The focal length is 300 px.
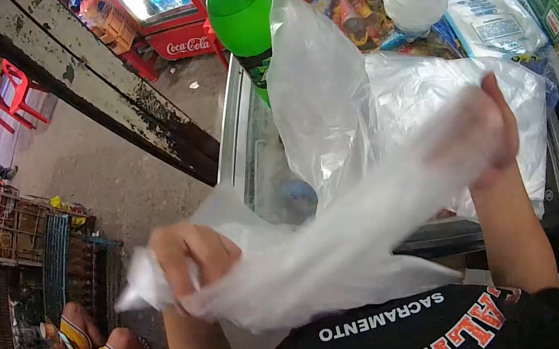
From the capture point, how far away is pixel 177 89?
1.788 meters

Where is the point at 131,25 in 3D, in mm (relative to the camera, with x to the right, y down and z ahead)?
(-930, -866, 1471)

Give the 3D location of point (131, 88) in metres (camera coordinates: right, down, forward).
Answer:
(-0.244, -0.132, 0.424)

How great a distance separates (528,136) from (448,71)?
194 mm

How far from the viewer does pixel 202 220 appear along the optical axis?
11.50 inches

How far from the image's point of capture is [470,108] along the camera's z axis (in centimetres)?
13.9

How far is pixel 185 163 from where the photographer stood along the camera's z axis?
1.903 ft

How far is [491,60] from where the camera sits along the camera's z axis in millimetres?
401

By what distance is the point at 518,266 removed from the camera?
0.664ft

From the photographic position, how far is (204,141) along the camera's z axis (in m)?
0.640

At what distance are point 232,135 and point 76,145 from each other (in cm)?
246.0

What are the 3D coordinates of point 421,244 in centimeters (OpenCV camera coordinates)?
(9.5, 5.0, 18.2)

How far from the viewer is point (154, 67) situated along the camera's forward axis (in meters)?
1.961

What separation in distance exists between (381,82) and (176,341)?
519 mm

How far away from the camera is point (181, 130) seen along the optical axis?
0.562m
